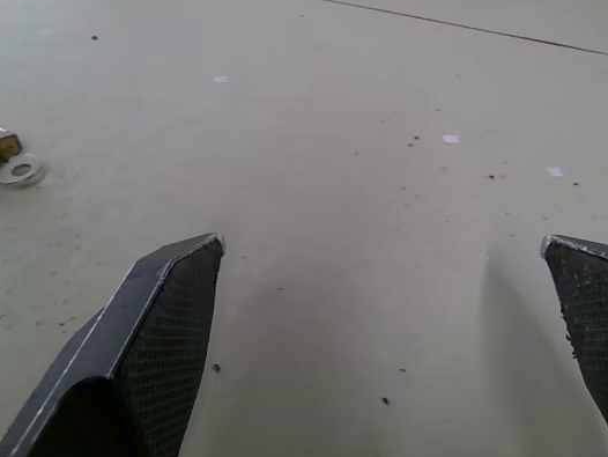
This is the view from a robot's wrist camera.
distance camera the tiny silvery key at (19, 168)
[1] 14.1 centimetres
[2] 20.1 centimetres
1
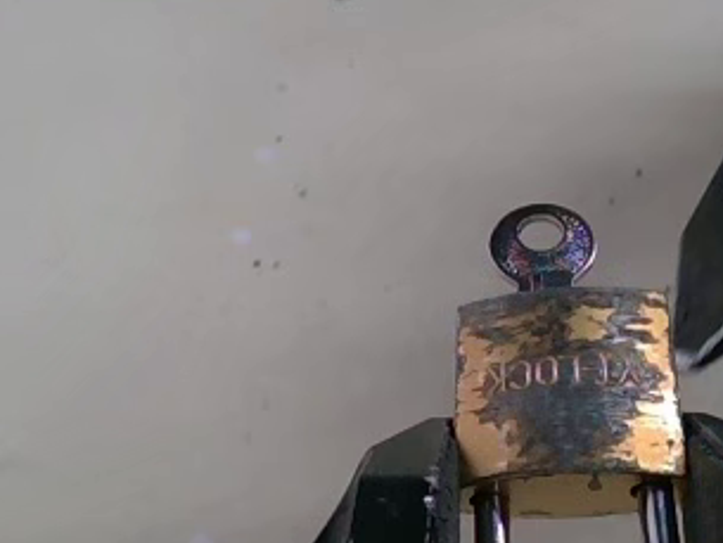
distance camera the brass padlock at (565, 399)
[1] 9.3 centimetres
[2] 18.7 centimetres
1
